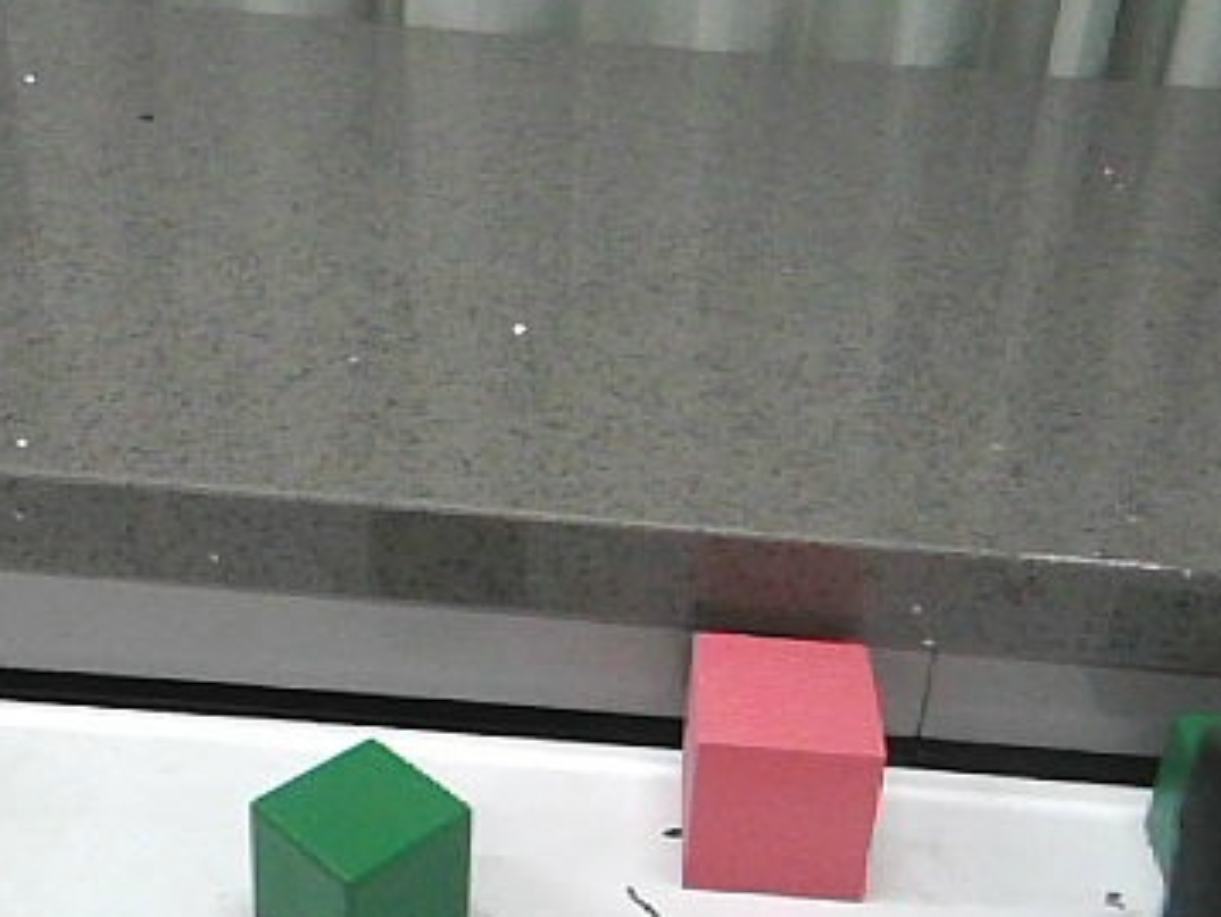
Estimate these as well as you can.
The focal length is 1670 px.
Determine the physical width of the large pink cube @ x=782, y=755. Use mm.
60 millimeters
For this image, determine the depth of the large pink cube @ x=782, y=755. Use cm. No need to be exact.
51 centimeters
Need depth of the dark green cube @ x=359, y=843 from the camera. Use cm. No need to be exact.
48 centimeters
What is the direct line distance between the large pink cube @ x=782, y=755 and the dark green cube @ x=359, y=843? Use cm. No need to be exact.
13 centimeters
